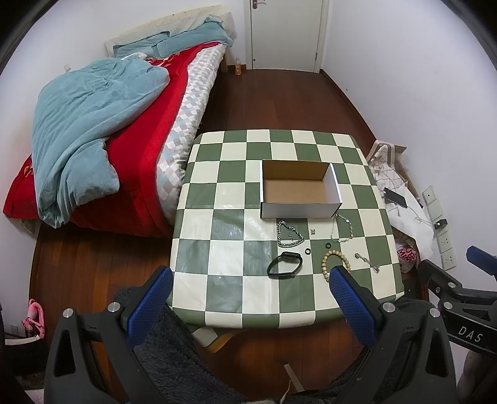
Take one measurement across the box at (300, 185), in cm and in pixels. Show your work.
Actual span: about 14.2 cm
Opposite edges: (300, 160), (300, 218)
Span in pixels = 218 - 160 = 58 px
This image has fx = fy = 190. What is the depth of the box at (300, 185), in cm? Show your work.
Distance = focal length * actual span / span in pixels = 190 * 14.2 / 58 = 46.5 cm
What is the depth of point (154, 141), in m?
0.534
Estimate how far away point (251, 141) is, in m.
0.582
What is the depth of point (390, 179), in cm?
82.0
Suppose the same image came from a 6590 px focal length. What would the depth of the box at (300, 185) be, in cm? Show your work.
Distance = focal length * actual span / span in pixels = 6590 * 14.2 / 58 = 1613.4 cm
